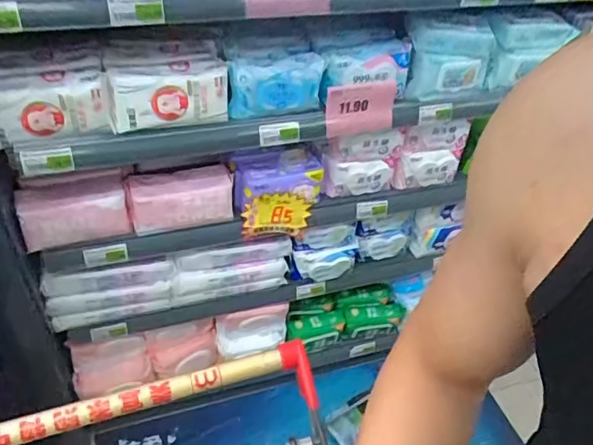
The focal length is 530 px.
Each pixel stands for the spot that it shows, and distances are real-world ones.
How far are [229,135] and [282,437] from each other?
92.7 cm

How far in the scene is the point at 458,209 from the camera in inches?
52.10

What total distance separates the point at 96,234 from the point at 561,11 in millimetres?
1001

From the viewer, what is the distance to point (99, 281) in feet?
3.597

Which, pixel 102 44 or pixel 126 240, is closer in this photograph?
pixel 102 44

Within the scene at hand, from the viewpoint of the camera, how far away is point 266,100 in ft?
3.121

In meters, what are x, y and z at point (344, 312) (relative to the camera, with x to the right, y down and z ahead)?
(0.132, 0.247, 1.448)

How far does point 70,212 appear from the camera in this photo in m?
0.976

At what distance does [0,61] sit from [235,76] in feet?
1.217

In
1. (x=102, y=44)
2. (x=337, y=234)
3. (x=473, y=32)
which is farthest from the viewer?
(x=337, y=234)

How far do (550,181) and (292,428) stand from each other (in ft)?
4.605

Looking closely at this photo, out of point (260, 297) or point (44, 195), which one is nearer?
point (44, 195)

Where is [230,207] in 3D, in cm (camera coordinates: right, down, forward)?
(-13.6, -3.0, 108.7)

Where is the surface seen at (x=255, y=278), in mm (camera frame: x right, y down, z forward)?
(-96, 131, 1240)

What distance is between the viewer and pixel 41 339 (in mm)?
1130

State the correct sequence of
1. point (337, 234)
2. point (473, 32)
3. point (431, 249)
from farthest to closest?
point (431, 249)
point (337, 234)
point (473, 32)

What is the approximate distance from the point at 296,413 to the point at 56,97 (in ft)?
3.523

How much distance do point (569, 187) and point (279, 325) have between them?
1.162 m

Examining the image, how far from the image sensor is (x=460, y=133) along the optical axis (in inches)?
46.08

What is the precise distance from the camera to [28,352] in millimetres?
1128

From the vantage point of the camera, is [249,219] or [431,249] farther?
[431,249]

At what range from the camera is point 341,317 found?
1.435 meters

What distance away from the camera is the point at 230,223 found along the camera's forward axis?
1.111m
